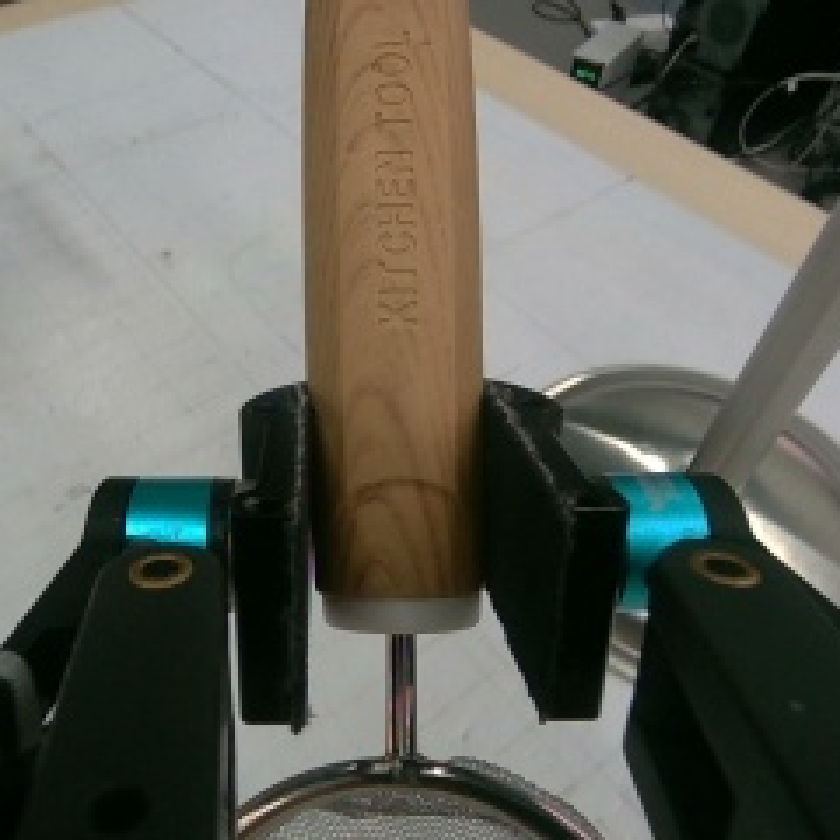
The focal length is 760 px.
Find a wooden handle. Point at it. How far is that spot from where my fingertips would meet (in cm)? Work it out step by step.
Where the fingertips would meet: pixel (374, 463), depth ≈ 11.2 cm
Wooden handle: pixel (390, 82), depth ≈ 9.9 cm
Ahead = object depth − fingertip depth = 9.9 − 11.2 = -1.3 cm
Right of the fingertips ≈ 0.1 cm
Down from the fingertips ≈ -5.0 cm
Straight-line distance = √(ahead² + right² + down²) = √((-1.3)² + 0.1² + (-5.0)²) = 5.2 cm
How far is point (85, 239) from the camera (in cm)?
39.9
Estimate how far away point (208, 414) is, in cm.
32.0
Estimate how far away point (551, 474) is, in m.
0.08
